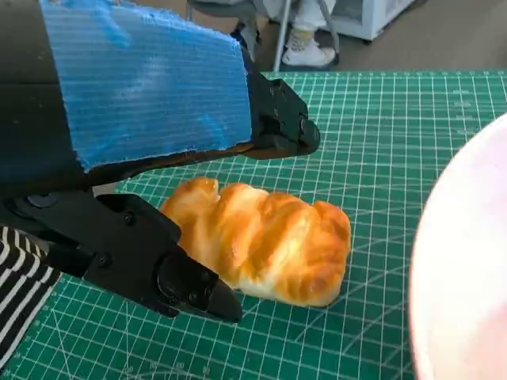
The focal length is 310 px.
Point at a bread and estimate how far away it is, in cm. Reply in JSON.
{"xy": [273, 245], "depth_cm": 15.0}
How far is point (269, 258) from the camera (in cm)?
14.9
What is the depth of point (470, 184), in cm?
10.9
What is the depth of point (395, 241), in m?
0.19
